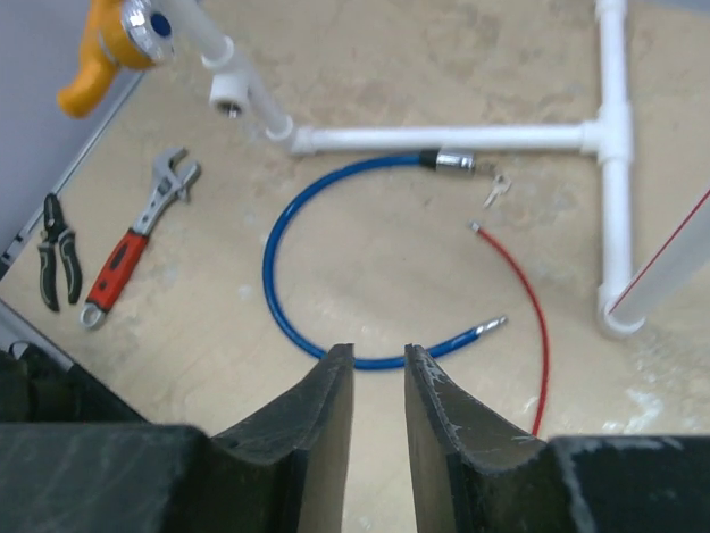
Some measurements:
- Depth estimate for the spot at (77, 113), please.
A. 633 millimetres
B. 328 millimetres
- B. 328 millimetres
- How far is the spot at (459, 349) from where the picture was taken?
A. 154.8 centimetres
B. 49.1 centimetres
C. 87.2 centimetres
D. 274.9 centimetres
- B. 49.1 centimetres
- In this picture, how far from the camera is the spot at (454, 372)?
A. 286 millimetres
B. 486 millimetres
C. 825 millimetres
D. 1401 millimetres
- B. 486 millimetres
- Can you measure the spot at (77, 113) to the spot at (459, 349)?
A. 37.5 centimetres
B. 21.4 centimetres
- A. 37.5 centimetres
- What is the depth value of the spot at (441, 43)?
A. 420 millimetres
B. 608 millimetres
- B. 608 millimetres
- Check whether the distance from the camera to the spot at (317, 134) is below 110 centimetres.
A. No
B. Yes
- B. Yes
